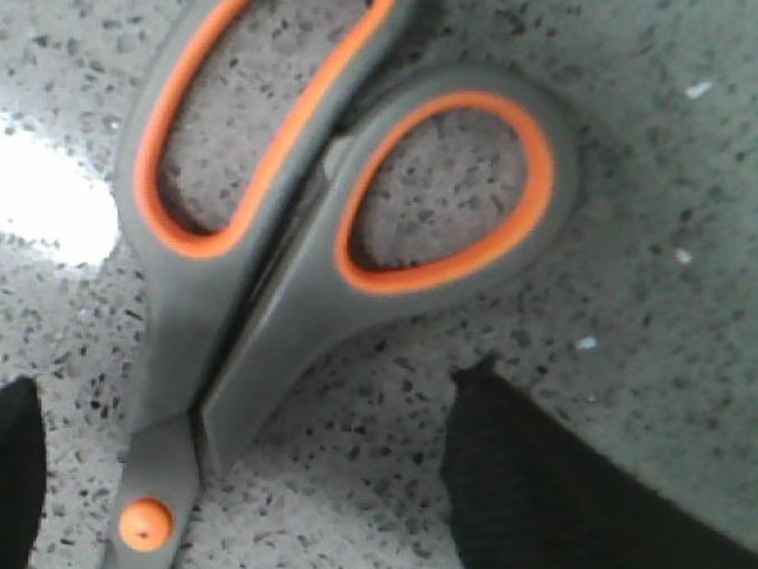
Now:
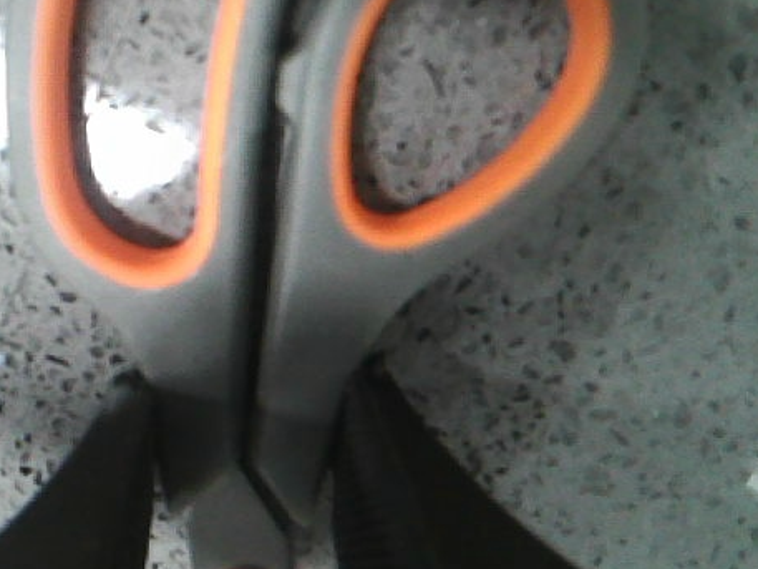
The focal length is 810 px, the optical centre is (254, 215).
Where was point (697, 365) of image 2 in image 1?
[621, 362]
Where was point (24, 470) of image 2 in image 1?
[93, 404]
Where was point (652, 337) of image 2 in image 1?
[588, 336]
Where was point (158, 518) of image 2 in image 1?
on the gripper
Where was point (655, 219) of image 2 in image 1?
[593, 244]
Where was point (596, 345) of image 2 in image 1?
[546, 339]
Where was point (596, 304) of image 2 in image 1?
[547, 306]
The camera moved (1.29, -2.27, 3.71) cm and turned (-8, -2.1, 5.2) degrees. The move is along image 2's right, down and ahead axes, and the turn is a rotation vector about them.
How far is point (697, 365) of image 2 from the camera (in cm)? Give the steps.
Same point in image 1: (621, 362)
Lens distortion: small
Without the rotation = (621, 362) rotated by (8, 2.1, -5.2) degrees = (659, 214)
Shift in y = 214 − 365 = -151 px
Pixels from centre = 214 − 215 = -1 px
Depth = (focal length × move down − pixels from centre × move ahead) ÷ shift = (810 × (-2.27) − (-1) × 3.71) ÷ (-151) = (-1838.7 − (-3.71)) ÷ (-151) = -1834.99 ÷ (-151) = 12.2 cm
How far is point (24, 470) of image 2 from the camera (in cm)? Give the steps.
Same point in image 1: (93, 404)
Lens distortion: small
Without the rotation = (93, 404) rotated by (8, 2.1, -5.2) degrees = (139, 299)
Shift in y = 299 − 470 = -171 px
Pixels from centre = 299 − 215 = 84 px
Depth = (focal length × move down − pixels from centre × move ahead) ÷ shift = (810 × (-2.27) − 84 × 3.71) ÷ (-171) = (-1838.7 − 311.64) ÷ (-171) = -2150.34 ÷ (-171) = 12.6 cm
